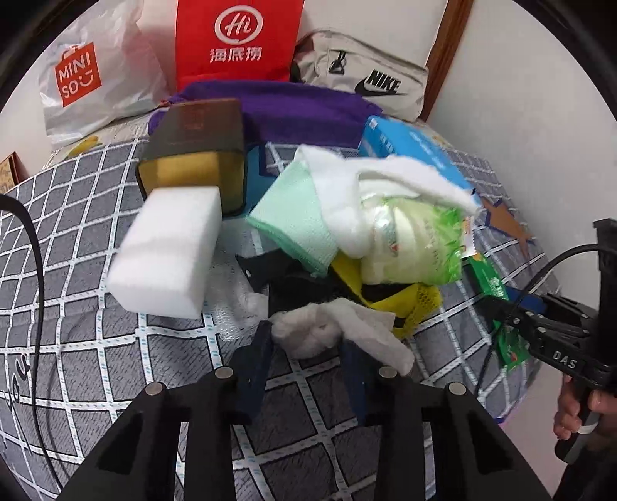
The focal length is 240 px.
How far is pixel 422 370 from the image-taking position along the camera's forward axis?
140 mm

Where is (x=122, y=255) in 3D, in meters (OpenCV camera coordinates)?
(-0.095, -0.007, 0.096)

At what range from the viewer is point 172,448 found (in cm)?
4.9

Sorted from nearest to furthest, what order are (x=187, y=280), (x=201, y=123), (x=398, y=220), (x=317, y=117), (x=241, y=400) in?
(x=241, y=400) < (x=187, y=280) < (x=398, y=220) < (x=201, y=123) < (x=317, y=117)

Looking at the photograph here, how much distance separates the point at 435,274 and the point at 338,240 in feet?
0.216

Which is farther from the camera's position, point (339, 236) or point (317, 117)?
point (317, 117)

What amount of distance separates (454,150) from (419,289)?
432 mm

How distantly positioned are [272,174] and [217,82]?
291mm

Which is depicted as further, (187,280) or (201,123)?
(201,123)

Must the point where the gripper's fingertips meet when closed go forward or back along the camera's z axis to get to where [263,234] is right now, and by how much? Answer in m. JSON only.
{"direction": "forward", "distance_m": 0.042}

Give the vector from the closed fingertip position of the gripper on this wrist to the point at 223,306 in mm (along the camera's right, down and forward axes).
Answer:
(-49, -11, 7)

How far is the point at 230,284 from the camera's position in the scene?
0.146 m

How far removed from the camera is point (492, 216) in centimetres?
28.5

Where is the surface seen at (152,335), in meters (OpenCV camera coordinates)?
(-0.084, 0.038, 0.108)

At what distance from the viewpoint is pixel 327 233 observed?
13.4 centimetres

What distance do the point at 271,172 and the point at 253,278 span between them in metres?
0.126

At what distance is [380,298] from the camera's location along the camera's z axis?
0.442 ft

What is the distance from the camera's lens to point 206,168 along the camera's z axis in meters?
0.139

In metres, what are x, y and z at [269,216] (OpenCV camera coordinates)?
(-0.022, -0.033, 0.149)

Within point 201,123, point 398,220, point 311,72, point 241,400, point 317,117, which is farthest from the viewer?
point 311,72

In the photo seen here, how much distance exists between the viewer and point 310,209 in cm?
14.0

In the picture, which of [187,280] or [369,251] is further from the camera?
[369,251]

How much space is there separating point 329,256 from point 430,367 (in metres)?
0.109

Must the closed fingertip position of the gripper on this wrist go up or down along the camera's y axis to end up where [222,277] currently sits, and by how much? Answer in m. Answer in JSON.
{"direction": "up", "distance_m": 0.028}

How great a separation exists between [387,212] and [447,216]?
0.056 meters

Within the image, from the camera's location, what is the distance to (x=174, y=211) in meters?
0.120

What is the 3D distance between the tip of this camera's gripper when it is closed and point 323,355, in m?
0.022
